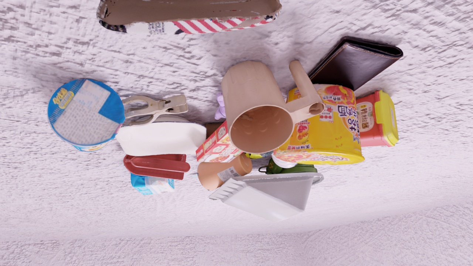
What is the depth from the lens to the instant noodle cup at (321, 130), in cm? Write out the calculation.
Edge pixels: (272, 152), (361, 152)
Real size across the view ≈ 14.3 cm
Size in pixels = 361 − 272 = 89 px
Focal length ≈ 340 px
Distance from the camera = focal length × real size ÷ size in pixels = 340 × 14.3 ÷ 89 = 54.6 cm
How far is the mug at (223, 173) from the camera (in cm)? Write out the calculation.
Edge pixels: (198, 178), (252, 166)
Real size across the view ≈ 13.7 cm
Size in pixels = √((252 − 198)² + (178 − 166)²) = 55 px
Distance from the camera = focal length × real size ÷ size in pixels = 340 × 13.7 ÷ 55 = 84.7 cm
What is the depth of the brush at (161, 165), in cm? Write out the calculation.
Edge pixels: (124, 166), (190, 166)
Real size across the view ≈ 14.6 cm
Size in pixels = 190 − 124 = 66 px
Distance from the camera = focal length × real size ÷ size in pixels = 340 × 14.6 ÷ 66 = 75.2 cm
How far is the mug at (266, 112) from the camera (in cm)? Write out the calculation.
Edge pixels: (224, 106), (324, 106)
Real size across the view ≈ 13.3 cm
Size in pixels = 324 − 224 = 100 px
Distance from the camera = focal length × real size ÷ size in pixels = 340 × 13.3 ÷ 100 = 45.2 cm
